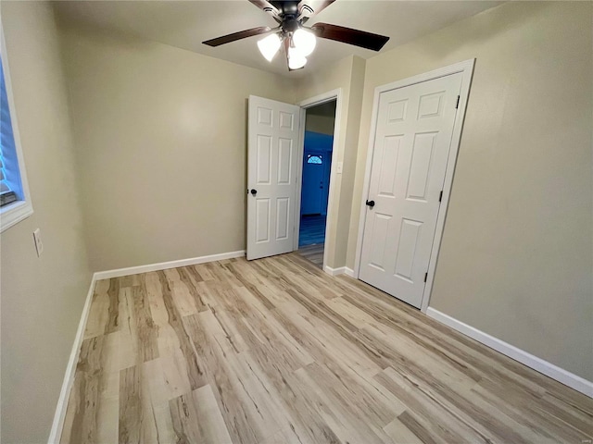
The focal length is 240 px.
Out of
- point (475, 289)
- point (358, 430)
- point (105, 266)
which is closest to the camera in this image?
point (358, 430)

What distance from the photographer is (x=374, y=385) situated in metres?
1.41

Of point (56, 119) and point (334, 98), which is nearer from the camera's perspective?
point (56, 119)

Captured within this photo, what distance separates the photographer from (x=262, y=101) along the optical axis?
9.41ft

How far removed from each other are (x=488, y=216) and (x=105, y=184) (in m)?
3.41

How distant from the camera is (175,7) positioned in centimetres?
180

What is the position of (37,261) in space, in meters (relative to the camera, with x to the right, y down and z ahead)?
(-1.14, 0.17, 1.03)

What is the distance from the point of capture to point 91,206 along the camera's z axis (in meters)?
2.33

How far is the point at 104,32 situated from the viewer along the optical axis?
2145 millimetres

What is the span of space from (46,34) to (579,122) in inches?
131

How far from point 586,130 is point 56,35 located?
12.1 feet

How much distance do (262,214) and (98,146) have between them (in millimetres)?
1820

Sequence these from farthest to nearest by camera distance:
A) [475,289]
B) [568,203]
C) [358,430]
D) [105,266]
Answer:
1. [105,266]
2. [475,289]
3. [568,203]
4. [358,430]

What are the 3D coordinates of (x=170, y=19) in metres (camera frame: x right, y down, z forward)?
(-1.05, -1.69, 1.96)

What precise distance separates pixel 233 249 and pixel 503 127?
301cm

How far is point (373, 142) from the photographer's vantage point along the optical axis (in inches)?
97.9

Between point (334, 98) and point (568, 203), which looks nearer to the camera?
point (568, 203)

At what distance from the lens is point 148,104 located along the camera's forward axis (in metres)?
2.41

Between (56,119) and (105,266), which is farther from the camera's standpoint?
(105,266)

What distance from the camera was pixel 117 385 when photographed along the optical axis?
4.35 feet

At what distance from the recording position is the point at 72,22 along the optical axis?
2.03 metres

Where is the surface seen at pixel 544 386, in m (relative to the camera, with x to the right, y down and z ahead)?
(1.54, 1.02, 1.47)

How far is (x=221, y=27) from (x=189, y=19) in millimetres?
255
